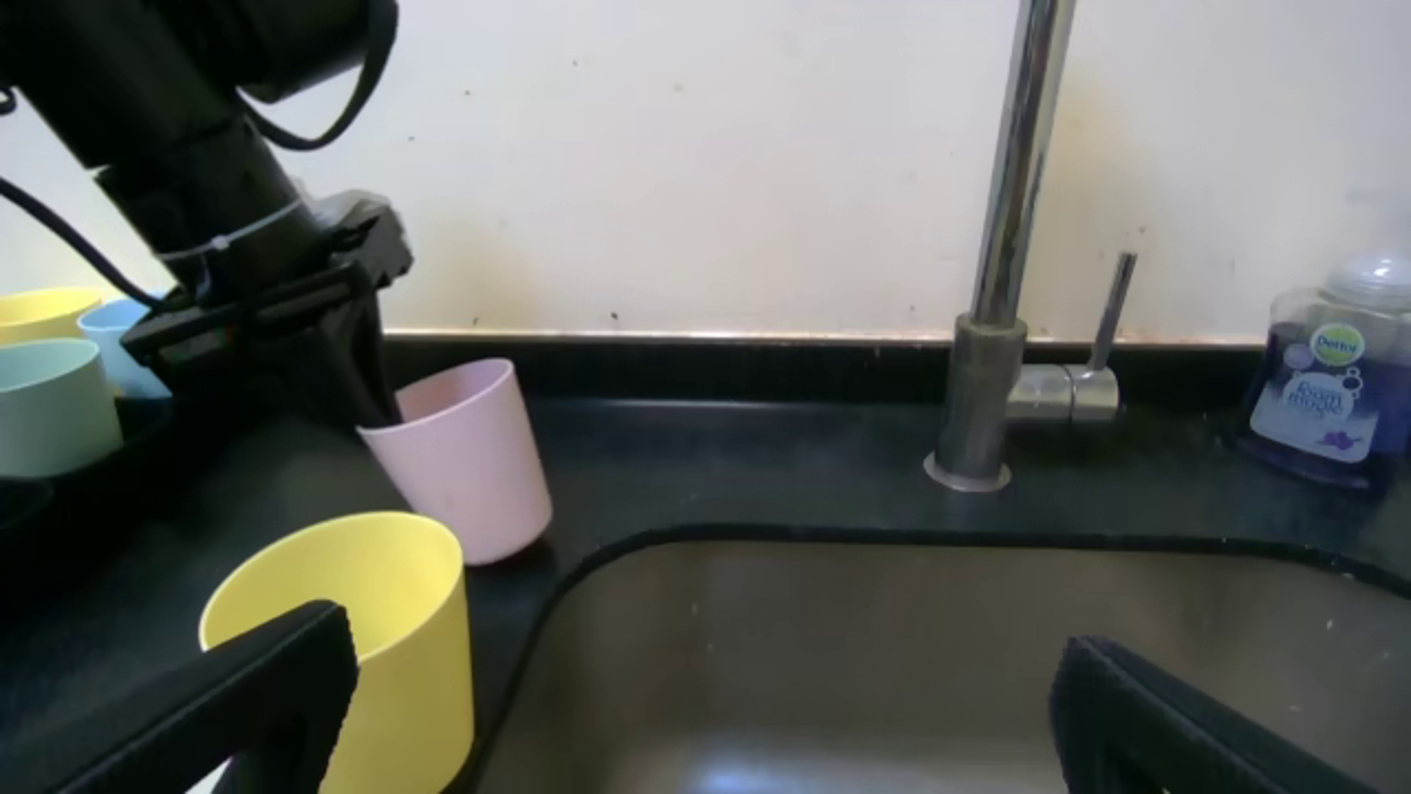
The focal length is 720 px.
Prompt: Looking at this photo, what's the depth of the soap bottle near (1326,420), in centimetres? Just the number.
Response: 39.3

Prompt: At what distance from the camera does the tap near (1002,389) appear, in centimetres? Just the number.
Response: 38.4

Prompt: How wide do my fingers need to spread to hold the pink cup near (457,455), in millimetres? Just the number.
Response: 61

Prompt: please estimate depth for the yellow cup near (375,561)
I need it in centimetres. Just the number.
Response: 27.1

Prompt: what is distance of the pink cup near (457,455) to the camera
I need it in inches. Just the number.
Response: 12.2

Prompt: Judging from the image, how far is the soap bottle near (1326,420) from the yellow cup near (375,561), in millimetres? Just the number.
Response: 484

